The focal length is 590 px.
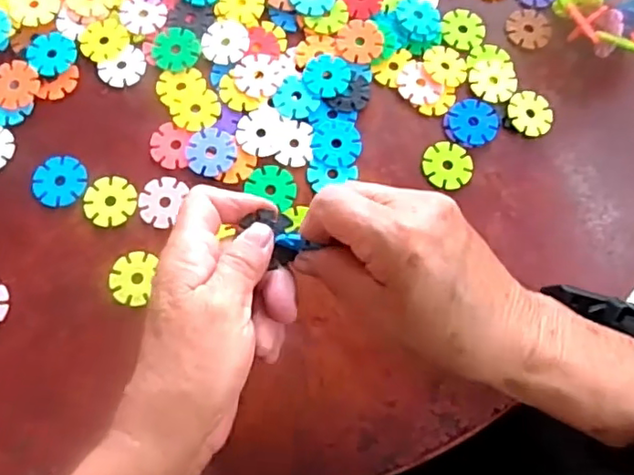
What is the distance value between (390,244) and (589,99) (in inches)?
9.55

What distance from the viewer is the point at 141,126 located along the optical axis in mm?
371

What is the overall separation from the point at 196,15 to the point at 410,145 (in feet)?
0.565

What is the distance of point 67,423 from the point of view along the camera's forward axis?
0.323 meters

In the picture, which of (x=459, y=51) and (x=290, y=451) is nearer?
(x=290, y=451)

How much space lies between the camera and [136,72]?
14.92 inches

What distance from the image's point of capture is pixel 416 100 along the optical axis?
38.8cm

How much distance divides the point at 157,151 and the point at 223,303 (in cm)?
14.8

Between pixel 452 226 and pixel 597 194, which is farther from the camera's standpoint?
pixel 597 194

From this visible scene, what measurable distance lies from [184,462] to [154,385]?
0.113ft

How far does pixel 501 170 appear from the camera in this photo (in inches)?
15.14

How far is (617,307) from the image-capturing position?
0.304m

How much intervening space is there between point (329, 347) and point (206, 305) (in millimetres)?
112

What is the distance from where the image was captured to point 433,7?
39.9 cm

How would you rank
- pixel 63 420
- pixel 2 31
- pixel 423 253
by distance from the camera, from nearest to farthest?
1. pixel 423 253
2. pixel 63 420
3. pixel 2 31

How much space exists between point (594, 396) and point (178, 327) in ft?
0.578

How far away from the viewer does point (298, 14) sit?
15.41 inches

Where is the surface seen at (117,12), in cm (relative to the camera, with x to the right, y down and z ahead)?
(-13.7, -15.4, 38.2)

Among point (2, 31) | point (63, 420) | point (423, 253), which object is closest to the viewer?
point (423, 253)

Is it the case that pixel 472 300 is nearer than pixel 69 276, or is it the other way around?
pixel 472 300

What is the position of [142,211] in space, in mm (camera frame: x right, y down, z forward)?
(-107, -17, 358)

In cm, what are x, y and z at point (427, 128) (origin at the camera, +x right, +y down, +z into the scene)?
(7.3, -7.4, 38.6)

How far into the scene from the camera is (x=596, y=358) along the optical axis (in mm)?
263
